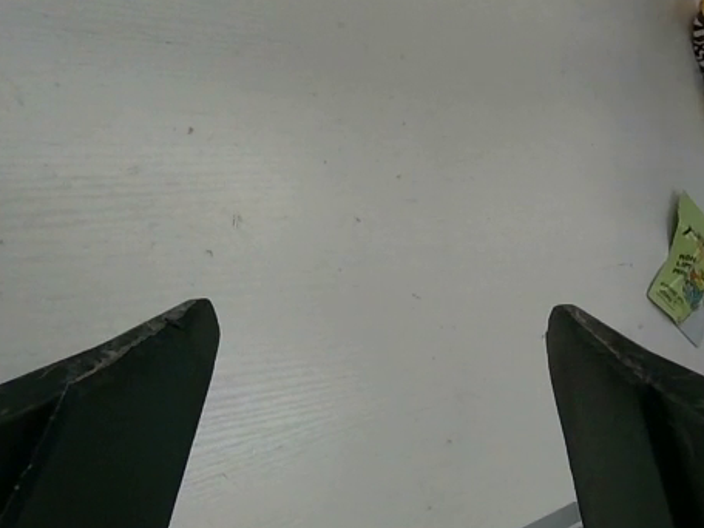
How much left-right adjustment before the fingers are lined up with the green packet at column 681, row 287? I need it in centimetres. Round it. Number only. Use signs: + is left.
-23
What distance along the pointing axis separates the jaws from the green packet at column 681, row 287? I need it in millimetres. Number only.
208
